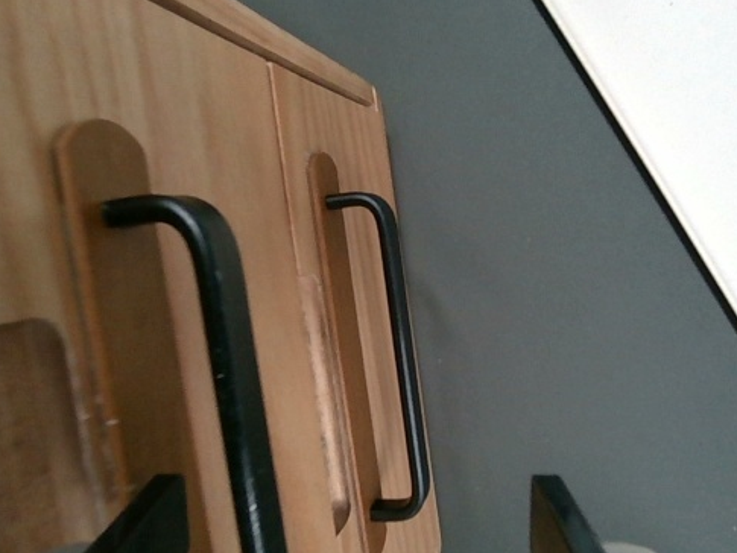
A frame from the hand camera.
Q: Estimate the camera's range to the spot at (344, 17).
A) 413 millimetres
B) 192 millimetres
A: A) 413 millimetres
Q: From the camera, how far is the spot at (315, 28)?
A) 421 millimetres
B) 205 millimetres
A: A) 421 millimetres
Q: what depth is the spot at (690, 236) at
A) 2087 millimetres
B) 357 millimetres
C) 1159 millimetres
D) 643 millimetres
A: B) 357 millimetres
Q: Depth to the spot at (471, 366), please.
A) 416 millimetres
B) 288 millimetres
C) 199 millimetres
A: A) 416 millimetres
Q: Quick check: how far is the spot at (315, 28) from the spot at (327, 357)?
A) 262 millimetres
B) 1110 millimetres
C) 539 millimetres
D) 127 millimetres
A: A) 262 millimetres
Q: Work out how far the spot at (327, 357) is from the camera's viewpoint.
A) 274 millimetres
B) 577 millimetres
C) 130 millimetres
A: A) 274 millimetres
